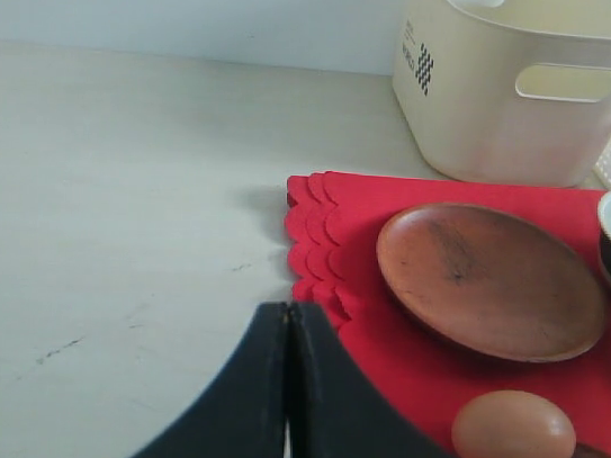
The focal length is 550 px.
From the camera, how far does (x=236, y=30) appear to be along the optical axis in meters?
0.619

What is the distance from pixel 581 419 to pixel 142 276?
268 mm

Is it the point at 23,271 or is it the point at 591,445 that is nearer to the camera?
the point at 591,445

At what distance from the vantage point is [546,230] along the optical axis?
43.4cm

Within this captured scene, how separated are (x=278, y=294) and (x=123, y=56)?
1.323 feet

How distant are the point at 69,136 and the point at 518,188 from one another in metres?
0.389

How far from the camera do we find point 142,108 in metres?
0.534

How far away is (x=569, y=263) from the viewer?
39.2cm

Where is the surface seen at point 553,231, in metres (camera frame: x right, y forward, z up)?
(0.189, 0.434, -0.001)

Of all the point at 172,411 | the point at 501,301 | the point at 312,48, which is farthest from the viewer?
the point at 312,48

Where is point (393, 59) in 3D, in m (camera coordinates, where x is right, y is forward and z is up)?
(0.103, 0.645, 0.200)

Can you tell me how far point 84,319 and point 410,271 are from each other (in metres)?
0.207

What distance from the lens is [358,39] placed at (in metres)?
0.627

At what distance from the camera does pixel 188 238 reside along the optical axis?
39.6cm

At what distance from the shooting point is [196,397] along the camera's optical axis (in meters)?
0.300

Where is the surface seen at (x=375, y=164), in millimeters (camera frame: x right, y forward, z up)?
(63, 500, 58)

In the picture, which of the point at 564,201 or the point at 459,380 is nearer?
the point at 459,380

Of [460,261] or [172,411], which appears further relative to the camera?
[460,261]

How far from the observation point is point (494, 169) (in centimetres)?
47.6

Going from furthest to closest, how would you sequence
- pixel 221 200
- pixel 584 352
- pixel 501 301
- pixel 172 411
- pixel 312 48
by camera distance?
pixel 312 48, pixel 221 200, pixel 501 301, pixel 584 352, pixel 172 411

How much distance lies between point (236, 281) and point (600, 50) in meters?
0.306

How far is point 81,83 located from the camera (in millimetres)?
561

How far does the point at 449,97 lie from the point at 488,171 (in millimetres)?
73
